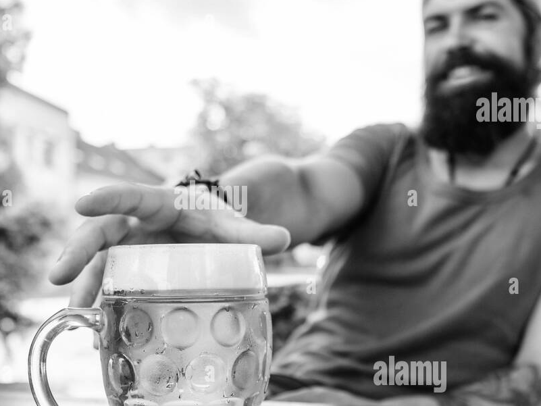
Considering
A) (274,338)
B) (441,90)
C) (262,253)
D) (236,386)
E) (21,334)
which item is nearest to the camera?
(236,386)

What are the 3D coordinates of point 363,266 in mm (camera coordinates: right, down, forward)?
(176, 122, 1464)

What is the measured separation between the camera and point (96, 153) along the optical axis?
206 inches

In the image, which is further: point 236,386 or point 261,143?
point 261,143

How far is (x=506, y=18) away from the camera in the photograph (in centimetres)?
164

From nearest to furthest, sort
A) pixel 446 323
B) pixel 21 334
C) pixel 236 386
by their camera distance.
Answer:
pixel 236 386 → pixel 446 323 → pixel 21 334

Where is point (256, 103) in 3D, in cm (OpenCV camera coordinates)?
(-9, -59, 454)

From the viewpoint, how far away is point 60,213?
4.37m

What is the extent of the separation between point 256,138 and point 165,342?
12.8ft

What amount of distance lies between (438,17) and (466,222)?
0.46 m

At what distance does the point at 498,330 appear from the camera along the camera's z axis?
1367mm

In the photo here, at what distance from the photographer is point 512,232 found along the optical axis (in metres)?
1.45

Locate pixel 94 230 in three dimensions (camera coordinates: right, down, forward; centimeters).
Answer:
(-16, 2, 66)

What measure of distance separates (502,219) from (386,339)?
0.33 metres

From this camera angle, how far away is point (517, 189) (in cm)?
149

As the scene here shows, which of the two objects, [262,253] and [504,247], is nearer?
[262,253]

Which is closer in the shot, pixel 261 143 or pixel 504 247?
pixel 504 247

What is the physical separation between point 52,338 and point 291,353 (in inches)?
39.7

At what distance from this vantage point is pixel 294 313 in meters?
2.03

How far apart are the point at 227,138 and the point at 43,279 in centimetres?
136

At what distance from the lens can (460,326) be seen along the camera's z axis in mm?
1363

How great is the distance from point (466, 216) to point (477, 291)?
0.17m

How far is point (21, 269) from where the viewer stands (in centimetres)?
422
